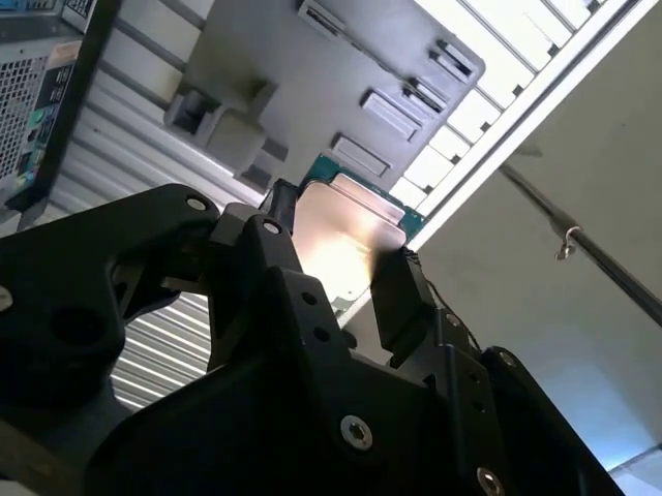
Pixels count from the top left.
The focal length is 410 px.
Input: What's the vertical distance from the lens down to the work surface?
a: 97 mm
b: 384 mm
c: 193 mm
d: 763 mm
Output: b
